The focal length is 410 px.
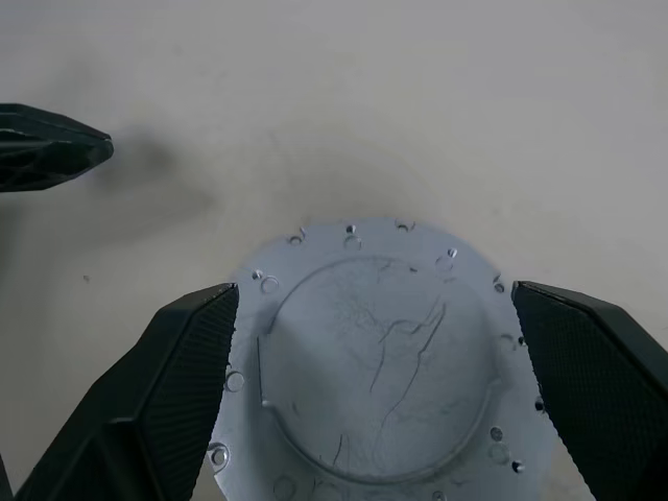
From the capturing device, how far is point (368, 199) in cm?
16.2

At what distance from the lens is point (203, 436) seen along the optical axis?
0.244 ft

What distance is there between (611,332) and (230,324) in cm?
7.6

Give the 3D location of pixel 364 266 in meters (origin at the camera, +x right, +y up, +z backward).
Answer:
(0.009, -0.003, -0.115)

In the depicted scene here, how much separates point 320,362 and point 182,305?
38mm

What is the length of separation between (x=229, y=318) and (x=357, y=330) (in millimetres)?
32

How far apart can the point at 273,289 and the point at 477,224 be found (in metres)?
0.08

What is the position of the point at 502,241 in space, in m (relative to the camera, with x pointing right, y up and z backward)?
(0.061, 0.005, -0.148)

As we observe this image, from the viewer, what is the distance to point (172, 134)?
7.39 inches

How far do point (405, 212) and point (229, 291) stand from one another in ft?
0.27

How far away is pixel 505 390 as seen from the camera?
10.1cm

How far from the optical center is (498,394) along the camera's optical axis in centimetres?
10.1

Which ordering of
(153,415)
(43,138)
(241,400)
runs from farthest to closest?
1. (43,138)
2. (241,400)
3. (153,415)

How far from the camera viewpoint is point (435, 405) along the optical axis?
10.1cm

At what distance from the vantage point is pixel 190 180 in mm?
175

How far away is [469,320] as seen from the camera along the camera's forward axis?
10.8 cm

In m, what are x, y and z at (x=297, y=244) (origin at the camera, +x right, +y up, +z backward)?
(-0.011, 0.003, -0.122)

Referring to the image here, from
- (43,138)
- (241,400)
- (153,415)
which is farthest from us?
(43,138)

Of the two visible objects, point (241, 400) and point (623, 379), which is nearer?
point (623, 379)

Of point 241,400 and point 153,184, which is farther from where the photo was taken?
point 153,184

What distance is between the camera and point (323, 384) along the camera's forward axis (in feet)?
0.32

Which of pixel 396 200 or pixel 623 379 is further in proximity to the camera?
pixel 396 200

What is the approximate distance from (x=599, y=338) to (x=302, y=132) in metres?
0.14
